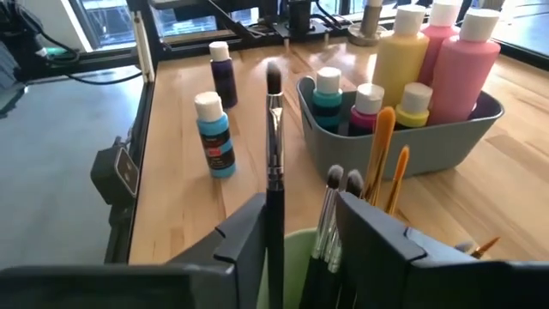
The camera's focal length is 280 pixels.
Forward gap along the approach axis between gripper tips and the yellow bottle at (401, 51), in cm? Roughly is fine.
around 20 centimetres
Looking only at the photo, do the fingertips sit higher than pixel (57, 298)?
yes
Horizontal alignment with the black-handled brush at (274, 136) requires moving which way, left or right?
left
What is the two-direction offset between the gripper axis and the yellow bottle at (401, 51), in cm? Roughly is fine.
right: 11 centimetres and up: 5 centimetres
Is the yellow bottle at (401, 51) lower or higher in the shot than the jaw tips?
higher
